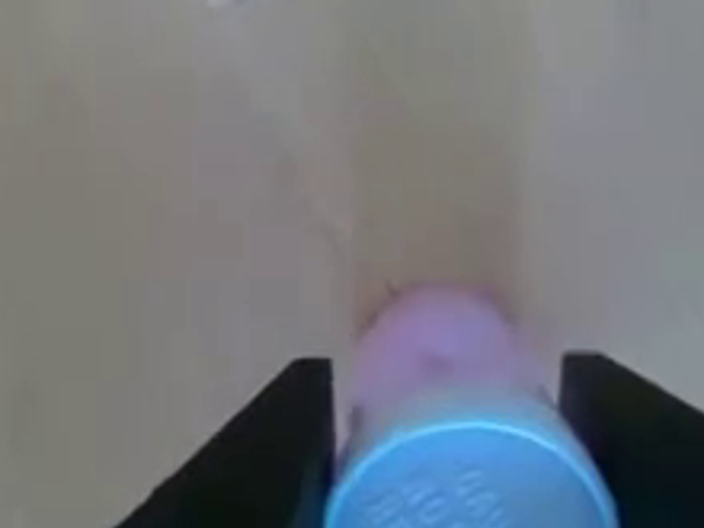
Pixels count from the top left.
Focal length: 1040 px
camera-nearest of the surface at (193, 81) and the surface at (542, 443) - The surface at (542, 443).
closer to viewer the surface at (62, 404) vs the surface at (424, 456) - The surface at (424, 456).
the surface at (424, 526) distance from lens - 84 mm.
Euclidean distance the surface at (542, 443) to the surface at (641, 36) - 77 mm.
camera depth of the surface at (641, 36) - 140 mm.
